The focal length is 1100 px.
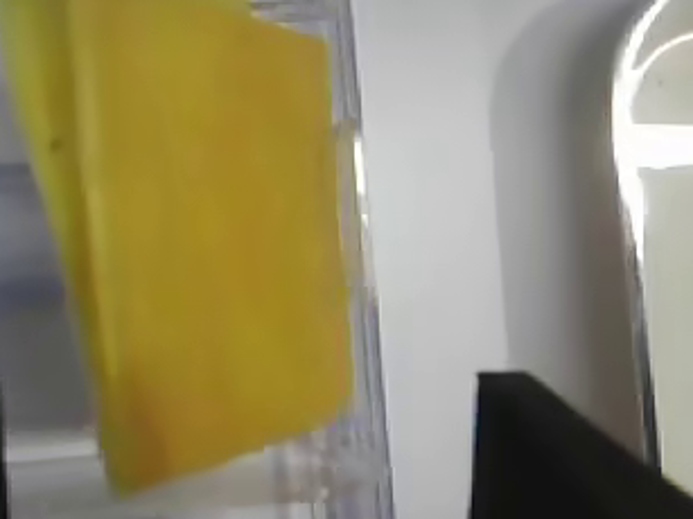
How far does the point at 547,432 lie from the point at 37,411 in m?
0.18

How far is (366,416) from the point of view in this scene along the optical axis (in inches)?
10.31

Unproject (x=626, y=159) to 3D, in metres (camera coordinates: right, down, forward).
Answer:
(0.063, -0.023, 0.257)

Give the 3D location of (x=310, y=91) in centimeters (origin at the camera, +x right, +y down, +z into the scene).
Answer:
(-0.7, -3.3, 21.7)

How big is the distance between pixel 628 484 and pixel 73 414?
0.18 meters

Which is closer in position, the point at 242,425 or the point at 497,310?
the point at 242,425

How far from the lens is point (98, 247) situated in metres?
0.17

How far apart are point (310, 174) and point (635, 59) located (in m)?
0.09

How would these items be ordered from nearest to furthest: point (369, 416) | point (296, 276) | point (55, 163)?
point (55, 163) → point (296, 276) → point (369, 416)

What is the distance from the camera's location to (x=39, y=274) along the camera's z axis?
0.843 ft

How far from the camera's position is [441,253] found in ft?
0.86

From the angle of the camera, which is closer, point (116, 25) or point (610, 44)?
point (116, 25)

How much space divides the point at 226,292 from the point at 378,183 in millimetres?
83

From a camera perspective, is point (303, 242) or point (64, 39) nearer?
point (64, 39)

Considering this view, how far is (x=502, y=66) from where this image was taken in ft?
0.87

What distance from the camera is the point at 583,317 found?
0.872 ft

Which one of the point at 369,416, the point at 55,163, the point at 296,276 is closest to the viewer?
the point at 55,163

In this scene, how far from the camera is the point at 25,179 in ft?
0.84

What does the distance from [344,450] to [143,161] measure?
0.11 metres

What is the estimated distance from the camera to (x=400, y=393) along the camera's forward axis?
26.3 cm

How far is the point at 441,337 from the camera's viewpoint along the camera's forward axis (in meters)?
0.26

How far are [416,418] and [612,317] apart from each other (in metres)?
0.05

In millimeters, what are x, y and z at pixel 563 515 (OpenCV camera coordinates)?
(18, 21, 96)
